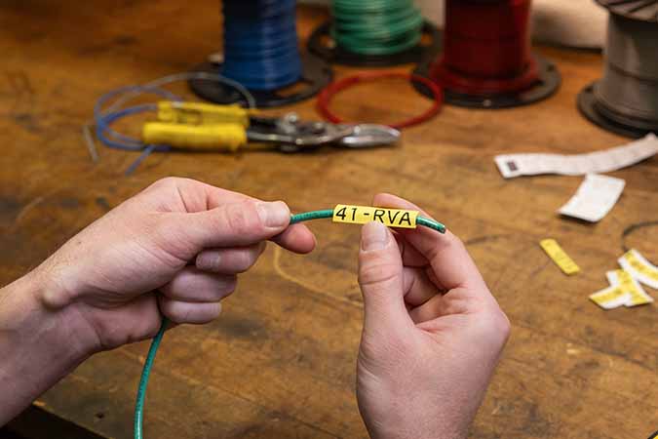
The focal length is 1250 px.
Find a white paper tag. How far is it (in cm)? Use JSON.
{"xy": [594, 198], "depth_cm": 98.8}
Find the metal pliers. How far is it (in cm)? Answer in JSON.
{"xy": [253, 131], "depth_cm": 108.1}
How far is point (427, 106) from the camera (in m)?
1.13
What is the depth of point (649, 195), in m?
0.99
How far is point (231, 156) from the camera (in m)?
1.08
